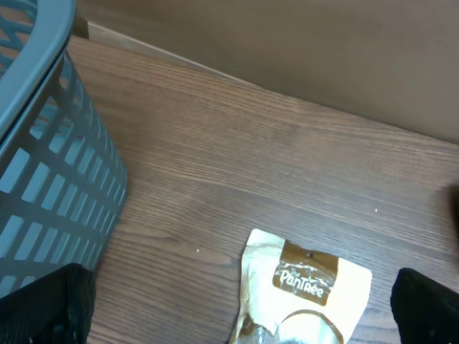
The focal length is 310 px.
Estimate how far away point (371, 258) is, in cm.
39.0
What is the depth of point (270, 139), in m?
0.448
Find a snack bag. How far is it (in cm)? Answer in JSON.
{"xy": [306, 288], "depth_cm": 35.7}
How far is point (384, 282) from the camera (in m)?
0.380
